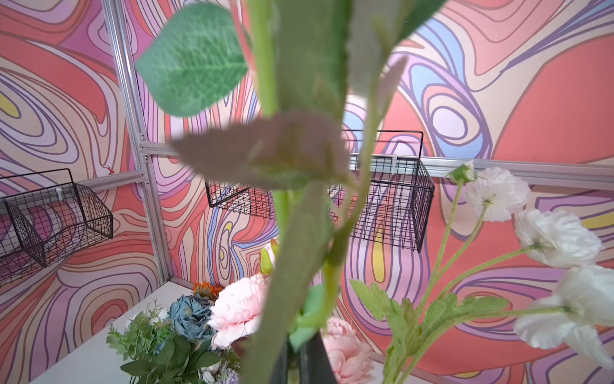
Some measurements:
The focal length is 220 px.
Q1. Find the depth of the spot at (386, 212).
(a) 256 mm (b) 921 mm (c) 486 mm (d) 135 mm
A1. (c)

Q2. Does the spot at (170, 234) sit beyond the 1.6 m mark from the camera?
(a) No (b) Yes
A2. (a)

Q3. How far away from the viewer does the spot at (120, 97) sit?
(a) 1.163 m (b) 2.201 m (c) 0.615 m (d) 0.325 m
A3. (c)

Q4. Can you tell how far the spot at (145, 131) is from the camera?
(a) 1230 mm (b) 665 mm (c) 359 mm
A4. (b)

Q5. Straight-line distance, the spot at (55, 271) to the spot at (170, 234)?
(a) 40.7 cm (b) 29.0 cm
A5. (b)

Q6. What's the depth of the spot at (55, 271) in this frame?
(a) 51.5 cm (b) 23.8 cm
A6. (a)

